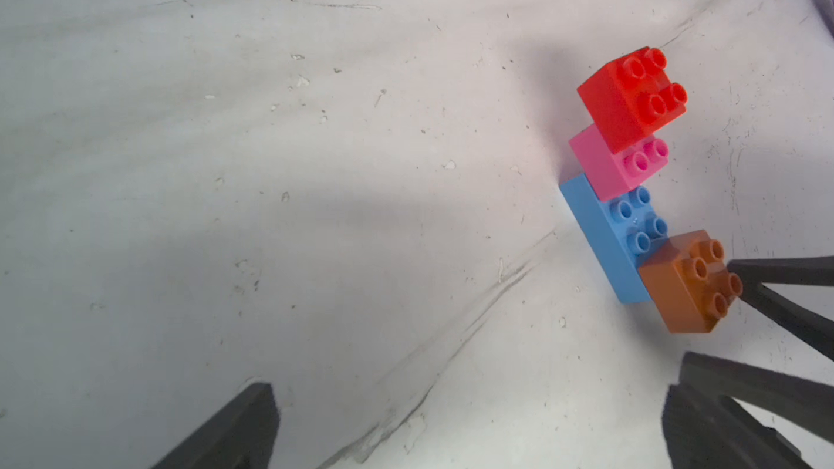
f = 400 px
In order to be centred horizontally, the blue brick seen at (x=623, y=227) would have to be shifted to the left.
Sliding the square orange-brown brick seen at (x=694, y=288) over to the pink brick seen at (x=615, y=174) would move it in the image in this vertical direction: up.
For horizontal centring in the image, the square orange-brown brick seen at (x=694, y=288) has to move to the left.
Horizontal direction the pink brick seen at (x=615, y=174) must be moved in the image to align with the gripper: left.
